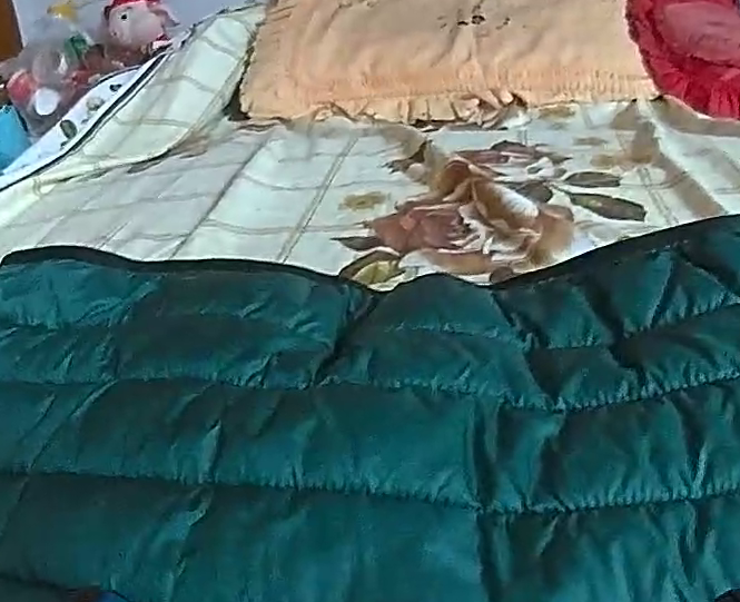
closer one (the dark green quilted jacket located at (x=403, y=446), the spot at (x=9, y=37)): The dark green quilted jacket located at (x=403, y=446).
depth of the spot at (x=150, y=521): 182 mm.
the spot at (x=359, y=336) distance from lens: 249 mm.
